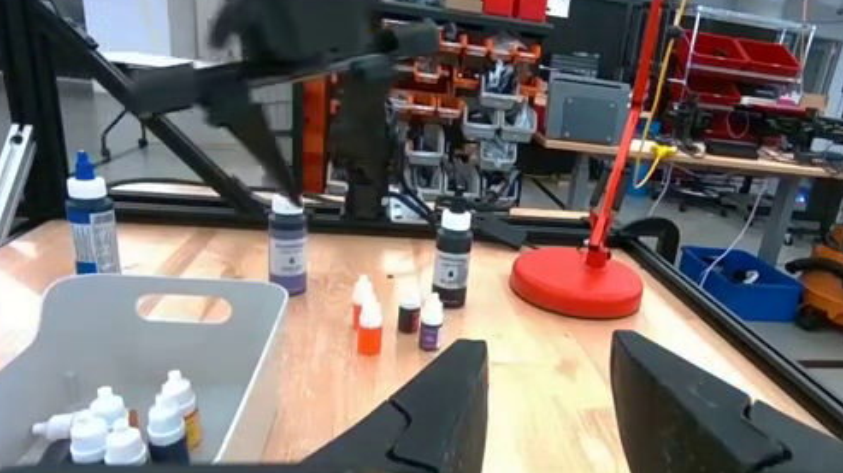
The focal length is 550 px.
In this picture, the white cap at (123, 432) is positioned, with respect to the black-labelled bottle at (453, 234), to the left.
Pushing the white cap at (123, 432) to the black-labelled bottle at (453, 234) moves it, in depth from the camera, farther
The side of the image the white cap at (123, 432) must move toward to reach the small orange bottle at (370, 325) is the right.
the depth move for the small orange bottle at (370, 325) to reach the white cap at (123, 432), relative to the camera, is closer
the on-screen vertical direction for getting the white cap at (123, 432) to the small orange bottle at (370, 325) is up
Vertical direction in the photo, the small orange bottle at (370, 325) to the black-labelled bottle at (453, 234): up.
